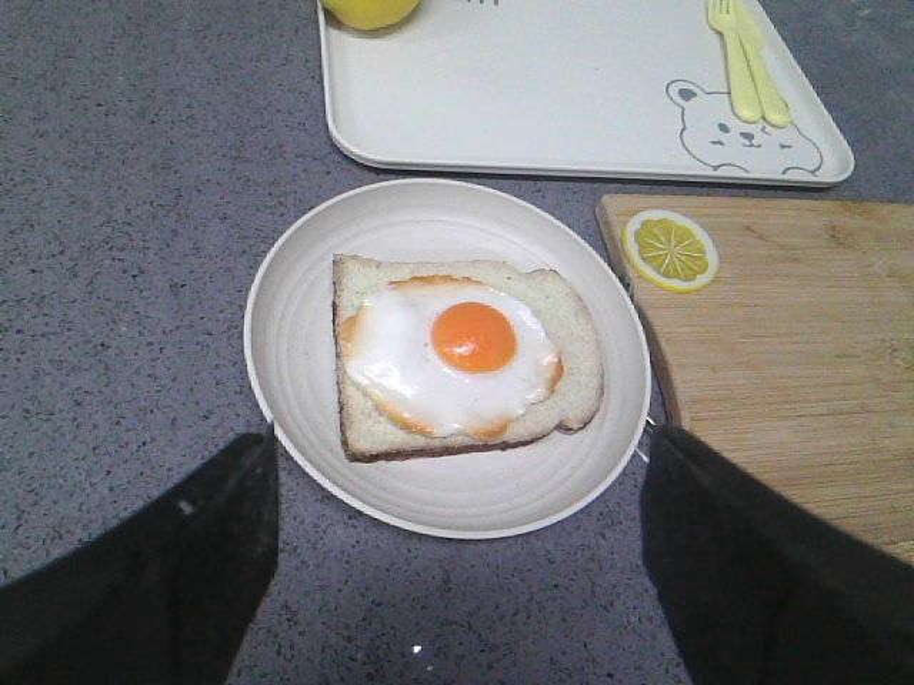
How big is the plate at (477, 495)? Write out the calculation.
Real size: about 19.5 cm
Edge pixels: (254, 281), (638, 435)
Size in pixels = sqrt((638 - 254)^2 + (435 - 281)^2) = 414 px
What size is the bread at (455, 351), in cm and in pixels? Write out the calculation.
Real size: about 13.4 cm
Edge pixels: (337, 360), (597, 341)
Size in pixels = sqrt((597 - 337)^2 + (360 - 341)^2) = 261 px
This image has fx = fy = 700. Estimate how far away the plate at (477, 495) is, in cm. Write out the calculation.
Distance = focal length * real size / size in pixels = 700 * 19.5 / 414 = 33.0 cm
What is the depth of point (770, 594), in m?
0.08
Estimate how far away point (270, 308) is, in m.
0.33
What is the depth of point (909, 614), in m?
0.07
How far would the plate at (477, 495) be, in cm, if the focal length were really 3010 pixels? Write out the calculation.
Distance = focal length * real size / size in pixels = 3010 * 19.5 / 414 = 141.8 cm
